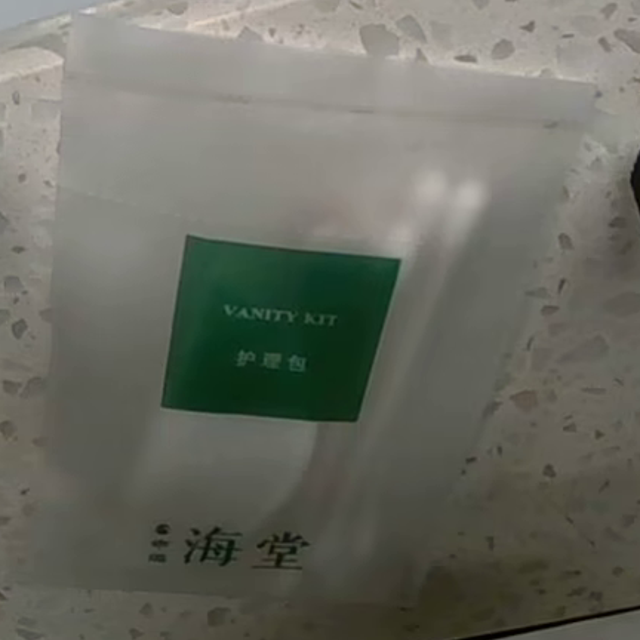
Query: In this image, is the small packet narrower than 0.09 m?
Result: yep
